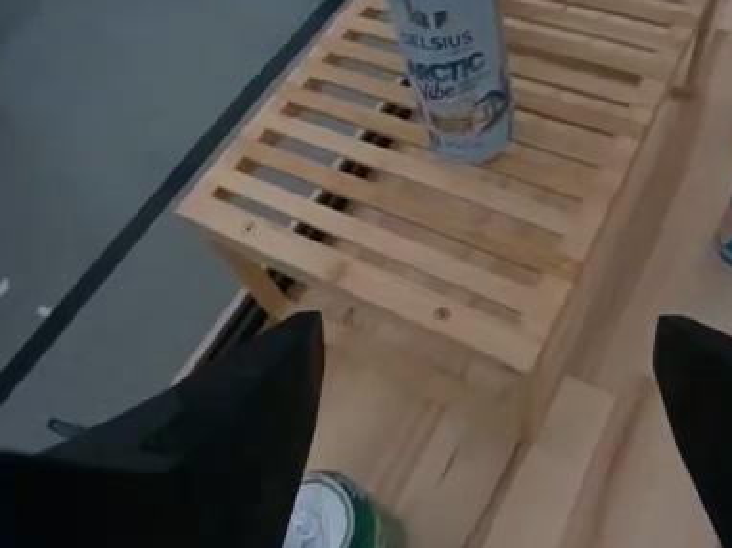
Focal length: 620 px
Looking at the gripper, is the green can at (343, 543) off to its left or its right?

left

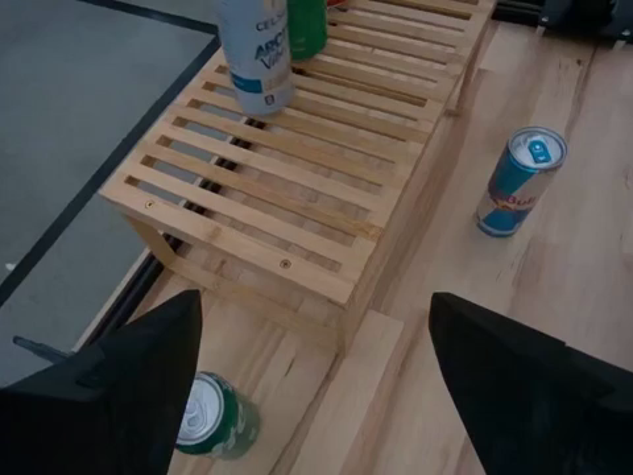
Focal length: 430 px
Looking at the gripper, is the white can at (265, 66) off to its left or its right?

left

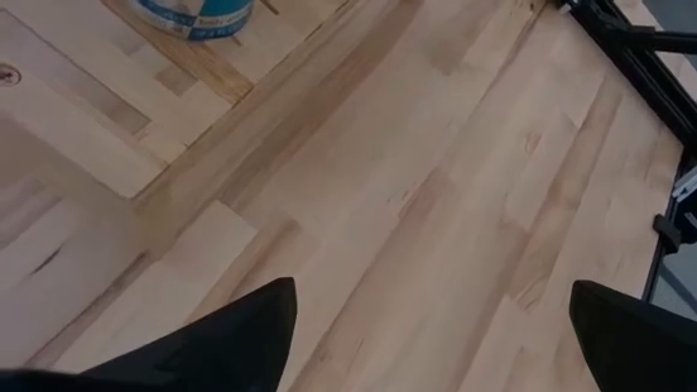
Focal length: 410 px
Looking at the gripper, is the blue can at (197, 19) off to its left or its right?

left

